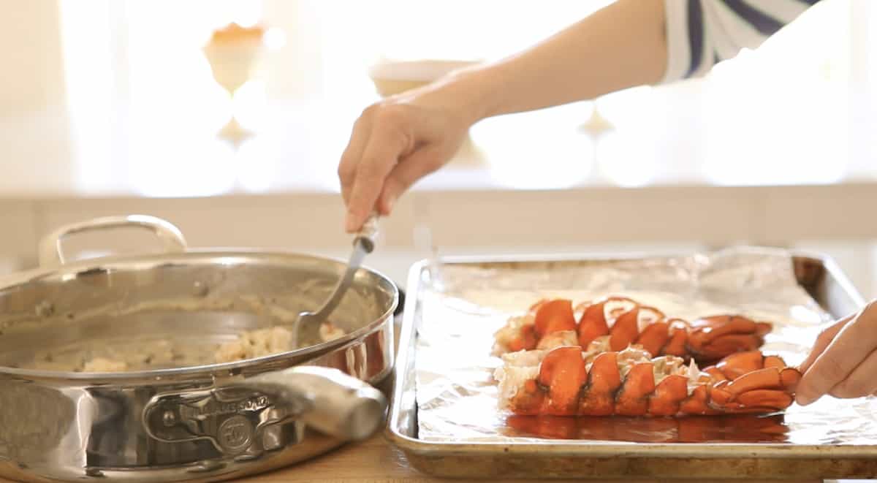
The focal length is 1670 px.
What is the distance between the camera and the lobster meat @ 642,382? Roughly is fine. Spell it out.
ninety-two centimetres
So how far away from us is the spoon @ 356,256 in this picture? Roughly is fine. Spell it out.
ninety-nine centimetres
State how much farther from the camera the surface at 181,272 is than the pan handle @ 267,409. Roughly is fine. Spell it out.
twenty-one centimetres
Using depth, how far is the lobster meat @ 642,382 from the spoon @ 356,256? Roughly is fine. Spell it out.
nineteen centimetres
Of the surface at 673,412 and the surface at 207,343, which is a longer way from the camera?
the surface at 207,343
